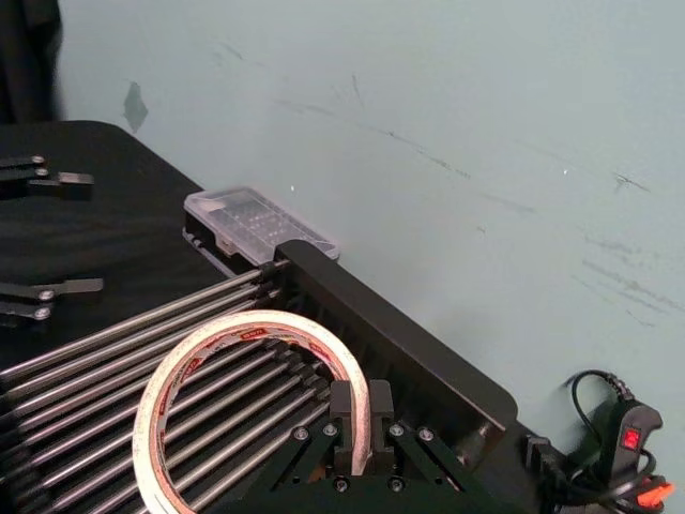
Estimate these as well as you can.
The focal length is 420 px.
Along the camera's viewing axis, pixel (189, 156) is 589mm out.
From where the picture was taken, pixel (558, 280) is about 310mm away.
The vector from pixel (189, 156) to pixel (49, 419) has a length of 415mm.
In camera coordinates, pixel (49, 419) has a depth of 256mm.
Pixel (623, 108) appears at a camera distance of 256mm.
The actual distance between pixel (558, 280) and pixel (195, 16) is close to 491mm.
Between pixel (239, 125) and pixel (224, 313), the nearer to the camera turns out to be pixel (224, 313).
